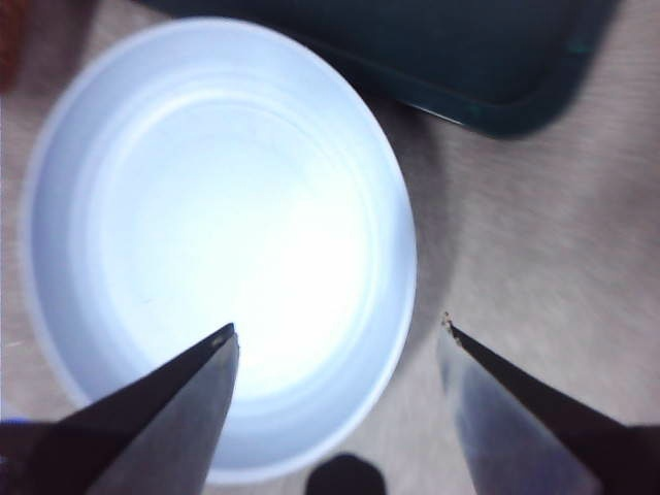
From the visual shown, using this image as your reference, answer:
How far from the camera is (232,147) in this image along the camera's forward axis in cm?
22.7

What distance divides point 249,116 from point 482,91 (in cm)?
10.7

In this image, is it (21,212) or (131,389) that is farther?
(21,212)

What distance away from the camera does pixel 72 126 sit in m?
0.227

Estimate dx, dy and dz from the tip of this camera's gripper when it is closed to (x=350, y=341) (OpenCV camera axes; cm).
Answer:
(0.5, 1.8, 7.7)

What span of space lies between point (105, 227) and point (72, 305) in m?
0.045

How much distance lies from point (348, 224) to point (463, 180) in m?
0.053

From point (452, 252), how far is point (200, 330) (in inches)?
5.23

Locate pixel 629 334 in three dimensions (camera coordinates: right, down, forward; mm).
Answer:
(111, 34, 178)

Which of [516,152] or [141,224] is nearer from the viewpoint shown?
[516,152]

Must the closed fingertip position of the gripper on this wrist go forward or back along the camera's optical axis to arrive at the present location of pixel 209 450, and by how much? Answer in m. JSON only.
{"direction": "back", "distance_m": 0.025}

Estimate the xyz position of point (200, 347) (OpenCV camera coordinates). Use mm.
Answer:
(-33, 24, 112)

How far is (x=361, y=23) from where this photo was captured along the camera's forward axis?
200 mm

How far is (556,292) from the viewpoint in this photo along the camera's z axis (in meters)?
0.185

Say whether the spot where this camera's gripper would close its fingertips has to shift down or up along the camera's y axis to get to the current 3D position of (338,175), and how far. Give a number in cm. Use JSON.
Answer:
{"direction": "up", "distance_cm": 5.8}

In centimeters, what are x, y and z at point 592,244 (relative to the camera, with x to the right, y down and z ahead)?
(9.8, 0.0, 18.0)

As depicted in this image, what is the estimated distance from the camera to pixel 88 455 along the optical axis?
64 mm

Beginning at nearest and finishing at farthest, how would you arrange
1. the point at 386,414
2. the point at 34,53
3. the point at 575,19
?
the point at 575,19 < the point at 386,414 < the point at 34,53

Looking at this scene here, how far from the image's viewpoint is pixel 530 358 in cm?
18.9

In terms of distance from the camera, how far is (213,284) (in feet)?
0.771

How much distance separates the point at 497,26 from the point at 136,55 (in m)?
0.155

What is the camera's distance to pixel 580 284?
0.597 feet

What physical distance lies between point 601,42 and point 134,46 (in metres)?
0.192

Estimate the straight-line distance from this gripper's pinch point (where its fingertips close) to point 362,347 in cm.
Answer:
7.4

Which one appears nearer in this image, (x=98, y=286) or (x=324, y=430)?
(x=324, y=430)

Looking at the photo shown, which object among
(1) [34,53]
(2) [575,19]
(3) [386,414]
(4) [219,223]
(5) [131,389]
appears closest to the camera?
(5) [131,389]

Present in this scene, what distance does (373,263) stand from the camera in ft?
0.680
